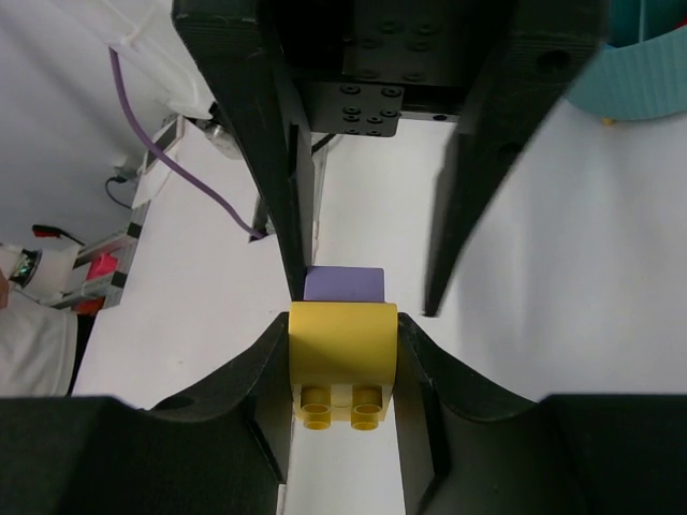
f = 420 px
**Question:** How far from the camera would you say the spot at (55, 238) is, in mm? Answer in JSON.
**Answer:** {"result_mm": 1815}

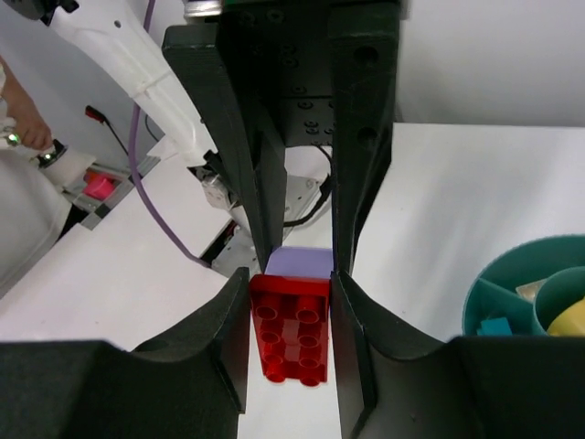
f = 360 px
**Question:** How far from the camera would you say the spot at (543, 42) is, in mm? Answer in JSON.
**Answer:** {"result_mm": 464}

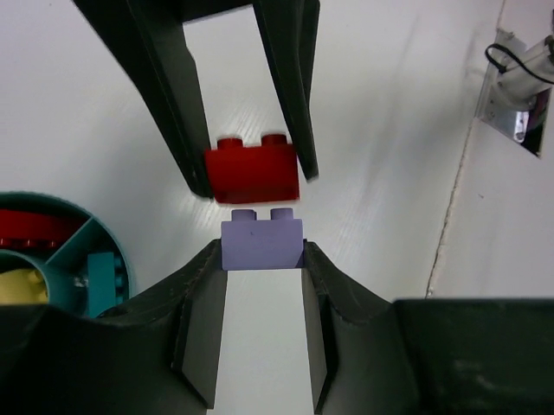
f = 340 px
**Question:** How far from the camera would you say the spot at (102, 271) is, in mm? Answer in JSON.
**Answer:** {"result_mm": 264}

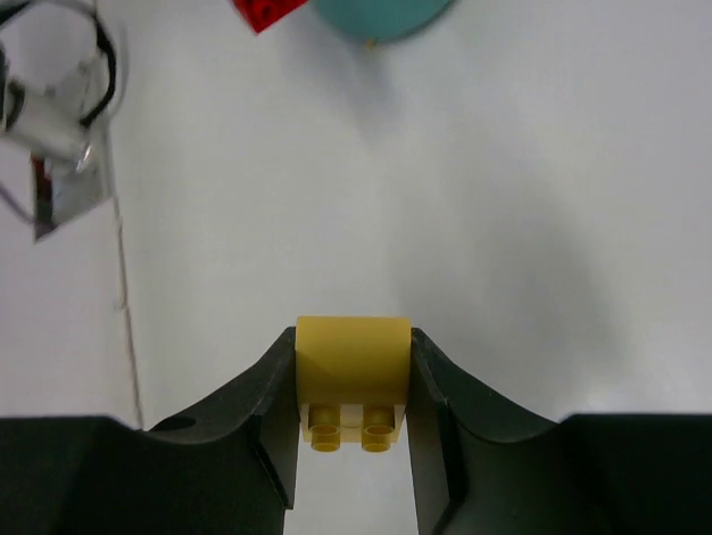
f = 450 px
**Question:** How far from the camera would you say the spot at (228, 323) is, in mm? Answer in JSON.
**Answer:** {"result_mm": 394}

